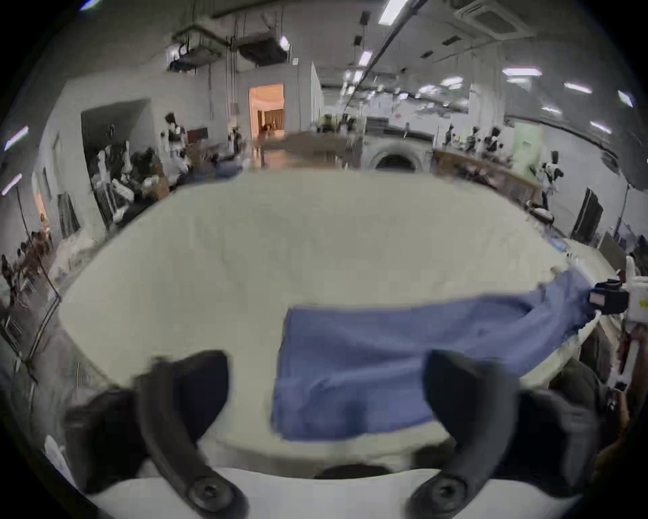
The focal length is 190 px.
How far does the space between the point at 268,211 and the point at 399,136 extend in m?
1.278

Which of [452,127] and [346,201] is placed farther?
[452,127]

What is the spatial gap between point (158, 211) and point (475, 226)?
1135 mm

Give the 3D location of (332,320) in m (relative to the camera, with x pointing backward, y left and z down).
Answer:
(-0.240, -0.010, 0.077)

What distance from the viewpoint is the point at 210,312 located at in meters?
0.241

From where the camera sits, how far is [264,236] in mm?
398

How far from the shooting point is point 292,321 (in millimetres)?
238

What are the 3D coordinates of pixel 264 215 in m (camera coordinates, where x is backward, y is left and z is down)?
(-0.481, 0.157, -0.117)

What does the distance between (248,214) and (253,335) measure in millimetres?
369

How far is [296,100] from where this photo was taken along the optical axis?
4520 millimetres

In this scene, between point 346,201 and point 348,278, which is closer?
point 348,278

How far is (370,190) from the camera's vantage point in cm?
67.3

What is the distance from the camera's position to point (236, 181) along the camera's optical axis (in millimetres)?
821

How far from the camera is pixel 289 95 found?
4.410 m

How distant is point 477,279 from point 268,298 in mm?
377

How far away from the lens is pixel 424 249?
0.367 m

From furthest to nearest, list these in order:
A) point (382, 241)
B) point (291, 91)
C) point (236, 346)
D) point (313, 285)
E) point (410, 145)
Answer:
1. point (291, 91)
2. point (410, 145)
3. point (382, 241)
4. point (313, 285)
5. point (236, 346)

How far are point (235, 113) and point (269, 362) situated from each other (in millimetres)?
6889

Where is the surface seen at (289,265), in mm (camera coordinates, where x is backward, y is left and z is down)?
(-324, 60, 9)

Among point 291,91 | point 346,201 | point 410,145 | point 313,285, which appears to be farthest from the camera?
point 291,91

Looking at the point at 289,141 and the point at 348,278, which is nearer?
the point at 348,278

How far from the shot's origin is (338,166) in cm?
190.4

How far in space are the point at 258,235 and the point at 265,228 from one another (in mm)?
29
